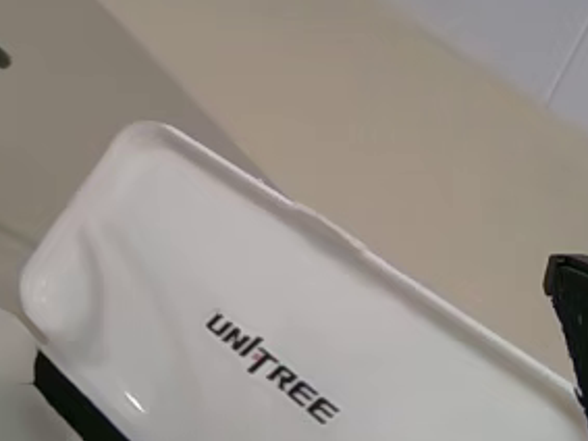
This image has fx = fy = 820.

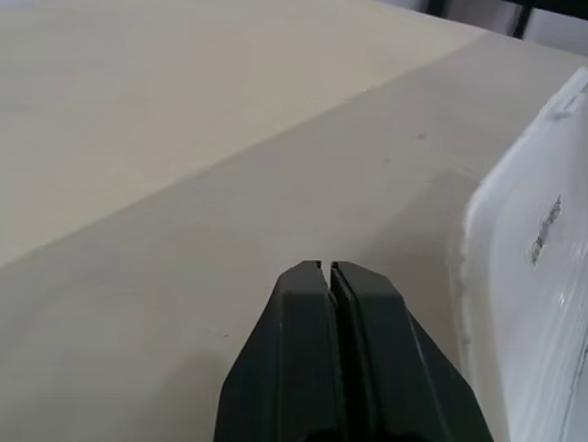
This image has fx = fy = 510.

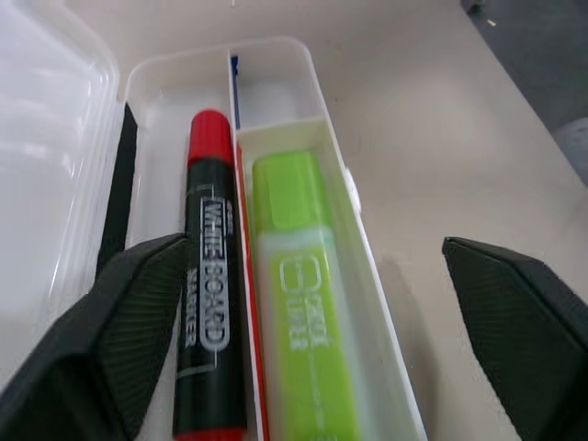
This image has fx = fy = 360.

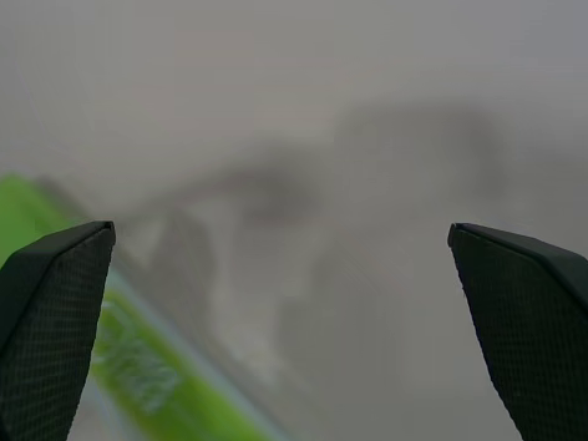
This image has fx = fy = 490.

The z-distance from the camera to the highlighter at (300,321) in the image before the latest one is 102 millimeters.
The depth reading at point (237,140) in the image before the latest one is 145 millimeters.
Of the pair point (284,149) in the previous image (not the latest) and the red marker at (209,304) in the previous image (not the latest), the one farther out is point (284,149) in the previous image (not the latest).
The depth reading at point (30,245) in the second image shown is 213 millimeters.
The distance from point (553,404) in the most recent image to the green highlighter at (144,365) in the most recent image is 86 millimeters.
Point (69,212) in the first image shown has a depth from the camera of 284 millimeters.
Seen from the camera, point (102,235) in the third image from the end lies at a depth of 223 millimeters.
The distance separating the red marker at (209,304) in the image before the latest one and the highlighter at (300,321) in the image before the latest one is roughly 27 millimeters.
